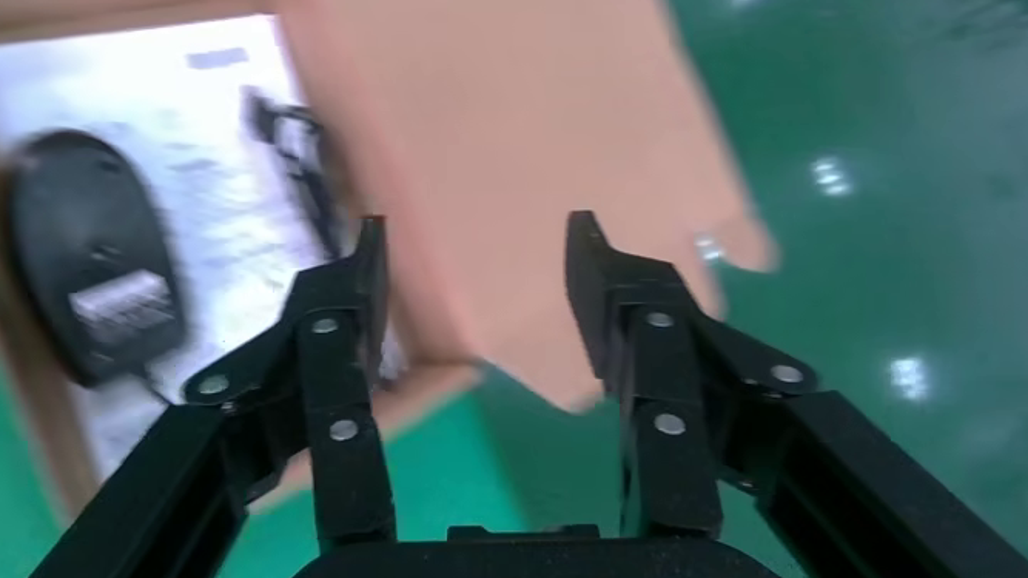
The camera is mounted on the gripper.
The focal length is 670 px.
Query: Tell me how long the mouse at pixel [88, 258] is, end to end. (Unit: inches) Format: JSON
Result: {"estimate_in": 4.2}
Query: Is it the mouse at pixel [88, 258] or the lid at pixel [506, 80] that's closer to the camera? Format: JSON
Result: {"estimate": "mouse"}
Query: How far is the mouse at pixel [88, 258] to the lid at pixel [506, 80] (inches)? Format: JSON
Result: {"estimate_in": 8.8}
